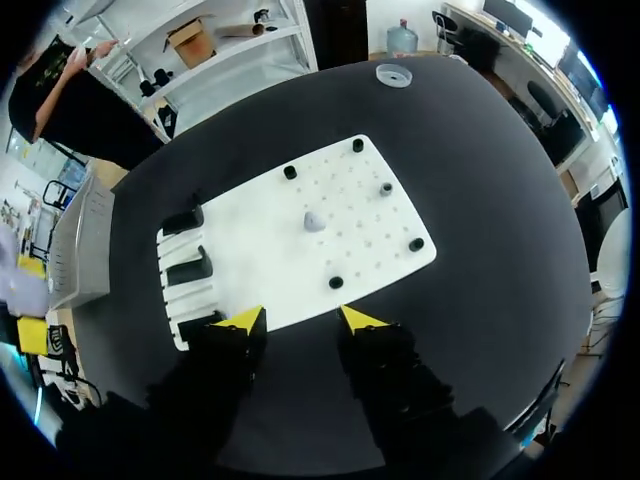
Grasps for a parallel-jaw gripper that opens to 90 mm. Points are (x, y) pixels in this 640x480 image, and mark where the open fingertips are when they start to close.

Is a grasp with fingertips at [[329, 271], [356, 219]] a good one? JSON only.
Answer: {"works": false, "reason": "misses"}

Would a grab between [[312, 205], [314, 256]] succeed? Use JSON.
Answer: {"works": true}

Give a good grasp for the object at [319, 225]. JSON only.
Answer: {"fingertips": [[297, 237], [337, 222]]}

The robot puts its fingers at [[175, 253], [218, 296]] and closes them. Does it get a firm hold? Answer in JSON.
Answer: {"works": true}

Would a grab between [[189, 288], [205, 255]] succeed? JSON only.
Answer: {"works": false, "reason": "finger_hits_object"}

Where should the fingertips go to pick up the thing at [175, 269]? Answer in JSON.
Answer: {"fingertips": [[194, 254], [201, 291]]}

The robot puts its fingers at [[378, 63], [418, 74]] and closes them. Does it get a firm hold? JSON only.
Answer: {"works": false, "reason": "slips"}

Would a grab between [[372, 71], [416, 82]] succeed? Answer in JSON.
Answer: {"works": true}

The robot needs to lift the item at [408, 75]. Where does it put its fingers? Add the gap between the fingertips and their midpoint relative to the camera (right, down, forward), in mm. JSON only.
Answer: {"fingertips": [[372, 68], [417, 80]], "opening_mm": 80, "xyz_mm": [148, -272, 260]}

